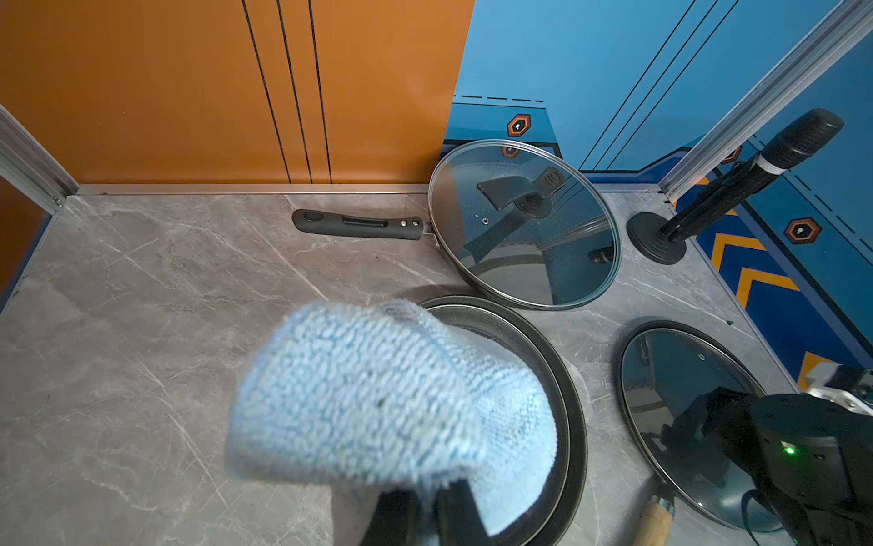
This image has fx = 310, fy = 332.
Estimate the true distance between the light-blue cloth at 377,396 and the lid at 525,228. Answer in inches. 17.9 inches or so.
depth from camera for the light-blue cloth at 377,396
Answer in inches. About 2.8 inches.
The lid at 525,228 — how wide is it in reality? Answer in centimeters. It measures about 30.9 centimeters.
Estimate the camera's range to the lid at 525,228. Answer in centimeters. Maybe 48.4 centimeters.
